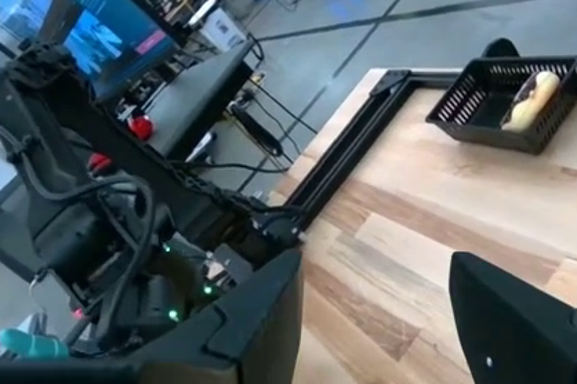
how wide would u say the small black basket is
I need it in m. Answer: 0.161 metres
